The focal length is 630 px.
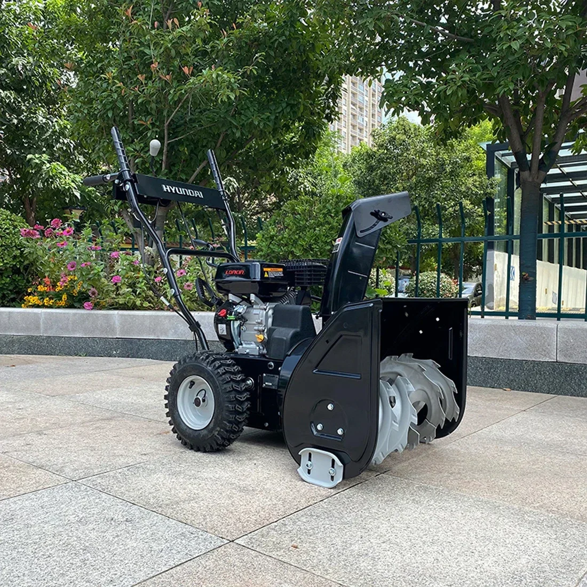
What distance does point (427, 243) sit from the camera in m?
7.01

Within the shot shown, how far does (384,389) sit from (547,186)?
14841 mm

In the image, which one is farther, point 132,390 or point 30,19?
point 30,19

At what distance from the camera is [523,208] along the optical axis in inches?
260

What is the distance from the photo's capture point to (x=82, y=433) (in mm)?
4363

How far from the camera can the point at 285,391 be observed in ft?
11.6

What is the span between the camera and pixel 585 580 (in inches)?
91.5

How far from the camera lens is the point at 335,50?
6.97 m

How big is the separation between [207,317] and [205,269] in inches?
37.7

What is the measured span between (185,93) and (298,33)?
1.86 meters

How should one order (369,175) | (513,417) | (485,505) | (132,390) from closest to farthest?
(485,505)
(513,417)
(132,390)
(369,175)

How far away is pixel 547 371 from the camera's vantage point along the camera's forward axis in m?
6.10

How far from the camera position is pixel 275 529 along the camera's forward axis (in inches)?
108

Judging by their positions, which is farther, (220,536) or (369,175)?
(369,175)

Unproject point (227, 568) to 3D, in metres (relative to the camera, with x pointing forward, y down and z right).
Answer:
(2.37, 1.03, -0.25)

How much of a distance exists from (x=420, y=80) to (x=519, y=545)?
458cm

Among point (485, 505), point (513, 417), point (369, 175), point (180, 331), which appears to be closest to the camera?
point (485, 505)

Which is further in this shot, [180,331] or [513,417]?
[180,331]

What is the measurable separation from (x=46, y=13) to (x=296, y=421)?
1428cm

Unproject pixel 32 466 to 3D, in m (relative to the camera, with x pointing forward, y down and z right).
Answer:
(3.59, 0.98, -1.48)

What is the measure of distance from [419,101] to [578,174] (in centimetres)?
1059

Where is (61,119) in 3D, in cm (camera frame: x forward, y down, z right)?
(1485, -408, -545)

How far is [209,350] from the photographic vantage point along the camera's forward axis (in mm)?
4070
